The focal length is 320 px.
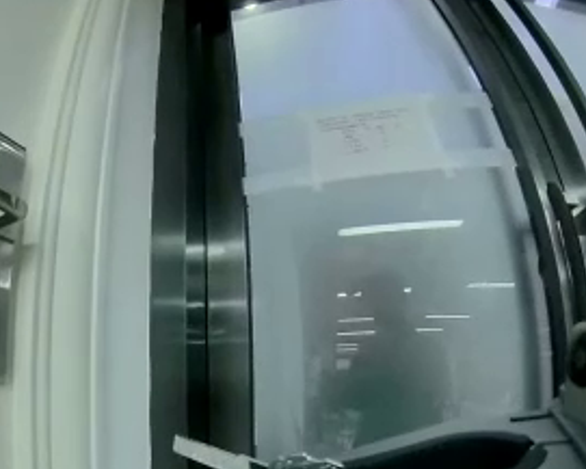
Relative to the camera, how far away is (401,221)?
0.747m

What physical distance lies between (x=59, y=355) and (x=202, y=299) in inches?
14.93

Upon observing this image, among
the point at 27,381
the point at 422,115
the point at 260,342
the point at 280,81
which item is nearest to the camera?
the point at 27,381

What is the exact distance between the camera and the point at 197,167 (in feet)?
2.615

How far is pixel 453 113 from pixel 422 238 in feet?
1.165

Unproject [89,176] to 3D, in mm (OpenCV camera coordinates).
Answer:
(-302, -110, 462)

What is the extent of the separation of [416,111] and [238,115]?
0.442 m

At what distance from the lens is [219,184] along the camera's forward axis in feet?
2.725

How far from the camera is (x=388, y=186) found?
78.2 centimetres

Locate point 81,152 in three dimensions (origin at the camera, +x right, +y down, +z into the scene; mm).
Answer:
(-313, -149, 459)

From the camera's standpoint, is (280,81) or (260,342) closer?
(260,342)

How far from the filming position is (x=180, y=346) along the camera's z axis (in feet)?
1.846

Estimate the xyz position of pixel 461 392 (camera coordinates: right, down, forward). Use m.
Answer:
(0.354, 0.285, 0.597)

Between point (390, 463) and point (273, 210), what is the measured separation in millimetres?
711

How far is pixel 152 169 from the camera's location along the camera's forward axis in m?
0.721

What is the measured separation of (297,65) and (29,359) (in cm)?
97.3

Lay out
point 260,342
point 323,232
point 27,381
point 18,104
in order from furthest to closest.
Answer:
point 323,232
point 260,342
point 18,104
point 27,381

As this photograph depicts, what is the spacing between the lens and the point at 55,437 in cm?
26.9

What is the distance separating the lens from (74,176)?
433 mm

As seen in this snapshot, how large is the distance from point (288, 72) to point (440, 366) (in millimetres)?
833

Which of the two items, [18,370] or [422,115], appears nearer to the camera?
[18,370]

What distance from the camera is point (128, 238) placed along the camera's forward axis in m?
0.561
